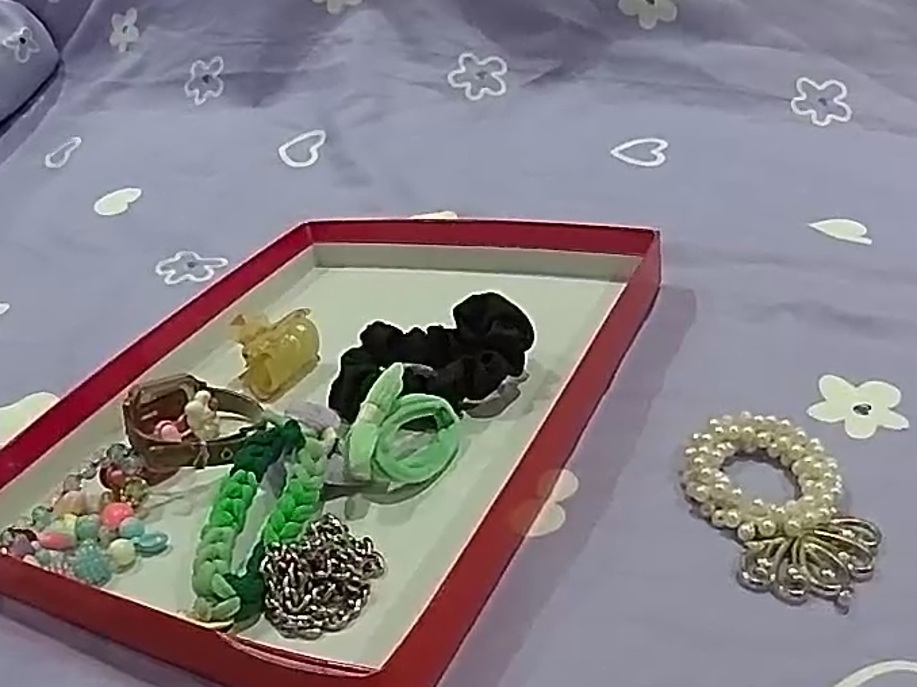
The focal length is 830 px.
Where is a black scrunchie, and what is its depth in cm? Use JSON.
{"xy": [442, 341], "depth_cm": 34.7}
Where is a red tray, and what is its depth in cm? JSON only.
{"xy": [177, 640], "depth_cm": 22.4}
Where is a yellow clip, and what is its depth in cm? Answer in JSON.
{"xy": [277, 349], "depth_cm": 36.7}
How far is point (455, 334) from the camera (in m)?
0.346
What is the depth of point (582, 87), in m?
0.523
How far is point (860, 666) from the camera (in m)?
0.191
